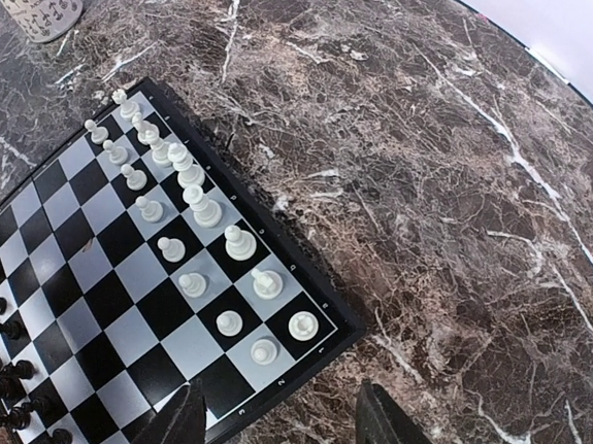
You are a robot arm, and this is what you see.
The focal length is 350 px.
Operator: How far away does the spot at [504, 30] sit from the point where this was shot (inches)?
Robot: 13.3 inches
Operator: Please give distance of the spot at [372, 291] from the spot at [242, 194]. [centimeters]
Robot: 11.1 centimeters
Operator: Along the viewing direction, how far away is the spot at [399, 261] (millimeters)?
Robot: 240 millimeters
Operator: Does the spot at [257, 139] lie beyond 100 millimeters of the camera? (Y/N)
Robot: Y
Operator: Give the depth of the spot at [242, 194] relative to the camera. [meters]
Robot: 0.242 meters
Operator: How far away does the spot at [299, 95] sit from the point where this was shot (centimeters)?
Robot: 28.7 centimeters
